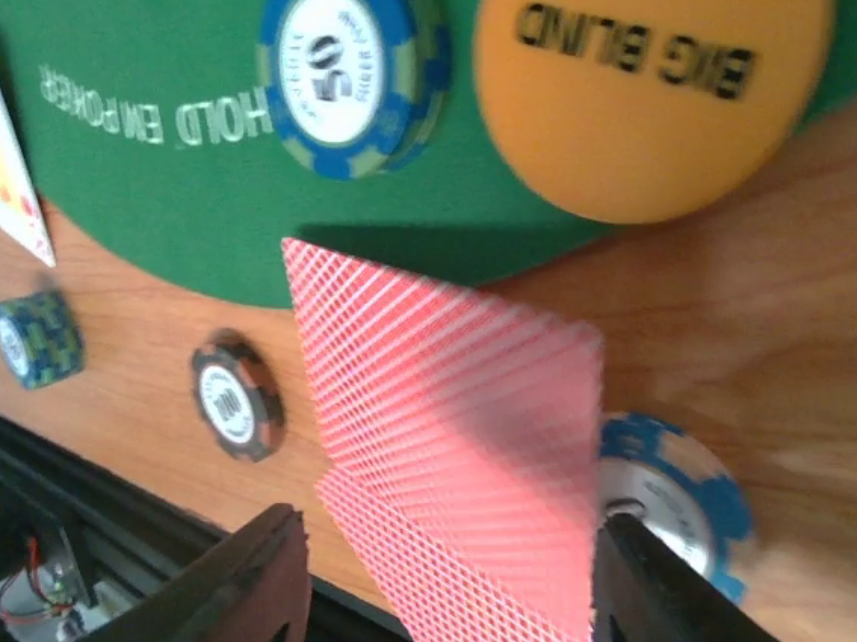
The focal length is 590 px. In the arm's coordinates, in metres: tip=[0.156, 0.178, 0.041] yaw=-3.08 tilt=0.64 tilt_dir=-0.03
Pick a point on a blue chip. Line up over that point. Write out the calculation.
Blue chip: pixel (336, 50)
Spot straight below the gripper: (519, 483)
Offset right in the image ≈ -0.042 m
Offset up in the image ≈ 0.074 m
Image right, in the arm's axes = (cos(yaw), sin(yaw)) = (cos(-3.08), sin(-3.08)) = (-0.998, -0.062)
Image up, in the arm's axes = (-sin(yaw), cos(yaw)) = (0.062, -0.998)
Move = offset right × image right + offset up × image up = -0.042 × (-0.998, -0.062) + 0.074 × (0.062, -0.998) = (0.047, -0.071) m
Goal = tip + move = (0.156, 0.178) + (0.047, -0.071) = (0.203, 0.107) m
Distance to move = √(0.047² + (-0.071)²) = 0.085 m
Lined up already (within 0.02 m)? 0.085 ≥ 0.02, so no
